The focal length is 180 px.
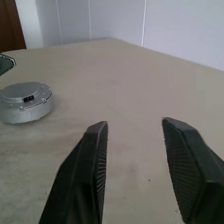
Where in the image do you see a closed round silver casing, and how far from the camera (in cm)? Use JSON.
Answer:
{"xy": [22, 101], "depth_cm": 28.5}

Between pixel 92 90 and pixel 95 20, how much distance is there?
700mm

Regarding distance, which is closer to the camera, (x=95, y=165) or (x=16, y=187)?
(x=95, y=165)

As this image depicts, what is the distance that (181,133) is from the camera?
7.3cm

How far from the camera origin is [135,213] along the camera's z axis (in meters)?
0.16

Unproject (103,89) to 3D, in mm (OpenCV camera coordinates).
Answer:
(-17, -48, 389)

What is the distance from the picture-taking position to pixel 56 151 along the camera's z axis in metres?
0.24

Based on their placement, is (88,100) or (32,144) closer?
(32,144)

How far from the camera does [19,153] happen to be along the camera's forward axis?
238 millimetres

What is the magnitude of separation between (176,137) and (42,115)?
26.2cm

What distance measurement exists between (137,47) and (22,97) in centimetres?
55.1

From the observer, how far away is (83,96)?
363 millimetres

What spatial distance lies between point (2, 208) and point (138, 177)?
13.8cm

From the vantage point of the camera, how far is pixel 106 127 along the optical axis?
0.307ft

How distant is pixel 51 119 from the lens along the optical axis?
0.30 m

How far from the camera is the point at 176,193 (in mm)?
77

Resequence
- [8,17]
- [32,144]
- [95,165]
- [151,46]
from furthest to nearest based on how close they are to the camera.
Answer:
[8,17]
[151,46]
[32,144]
[95,165]

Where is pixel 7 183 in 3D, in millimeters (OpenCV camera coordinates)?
(-112, 77, 200)
